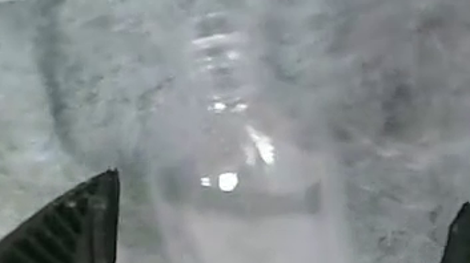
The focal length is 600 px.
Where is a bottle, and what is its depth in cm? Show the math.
Position in the image: (248, 197)
Opposite edges: (163, 239), (345, 203)
Size in pixels = sqrt((345 - 163)**2 + (239 - 203)**2) = 186 px
True size ~ 5.3 cm
Distance from the camera = focal length * true size / size in pixels = 600 * 5.3 / 186 = 17.1 cm
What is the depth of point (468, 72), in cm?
16.1
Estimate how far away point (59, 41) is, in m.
0.143
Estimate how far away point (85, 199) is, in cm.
12.4
